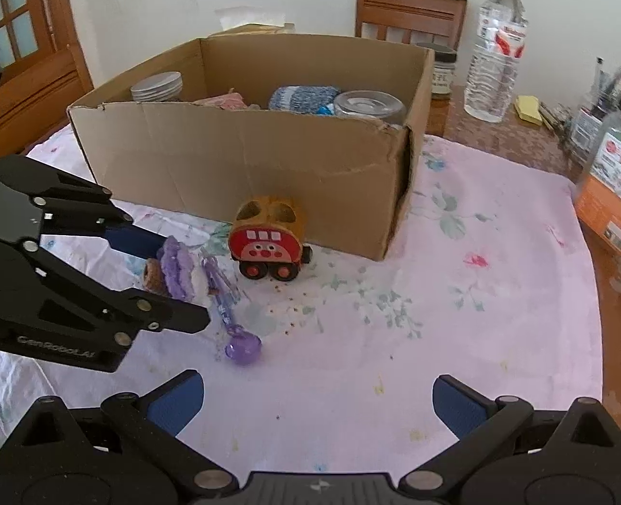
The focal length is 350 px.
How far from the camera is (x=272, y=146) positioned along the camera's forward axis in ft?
0.68

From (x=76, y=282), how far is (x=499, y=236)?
0.958 feet

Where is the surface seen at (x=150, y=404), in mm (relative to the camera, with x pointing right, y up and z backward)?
(-44, -40, -84)

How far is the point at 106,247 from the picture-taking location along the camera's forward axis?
27.0 cm

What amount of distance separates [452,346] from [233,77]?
15.67 inches

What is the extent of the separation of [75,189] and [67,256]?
0.397ft

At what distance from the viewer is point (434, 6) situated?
95.3cm

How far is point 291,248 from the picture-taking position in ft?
0.71

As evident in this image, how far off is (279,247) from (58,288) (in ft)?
0.42

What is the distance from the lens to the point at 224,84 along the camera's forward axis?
1.387 feet

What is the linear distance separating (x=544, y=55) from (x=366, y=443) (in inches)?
53.23

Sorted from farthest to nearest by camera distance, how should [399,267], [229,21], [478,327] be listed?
[229,21] → [399,267] → [478,327]

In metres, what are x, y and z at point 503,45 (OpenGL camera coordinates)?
(0.241, 0.274, -0.354)

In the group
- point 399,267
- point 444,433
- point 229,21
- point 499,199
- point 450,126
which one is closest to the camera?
point 444,433

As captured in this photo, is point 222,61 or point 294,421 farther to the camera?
point 222,61

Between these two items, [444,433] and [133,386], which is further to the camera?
[133,386]

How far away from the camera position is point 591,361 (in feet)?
0.59

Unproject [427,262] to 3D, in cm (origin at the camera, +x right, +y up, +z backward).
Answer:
(8.4, -0.6, -24.7)

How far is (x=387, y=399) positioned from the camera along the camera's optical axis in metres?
0.18

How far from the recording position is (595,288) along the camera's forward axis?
224 millimetres

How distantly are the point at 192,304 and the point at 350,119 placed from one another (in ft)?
0.42

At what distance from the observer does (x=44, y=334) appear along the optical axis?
0.10 metres

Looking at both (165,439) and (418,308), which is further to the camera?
(418,308)
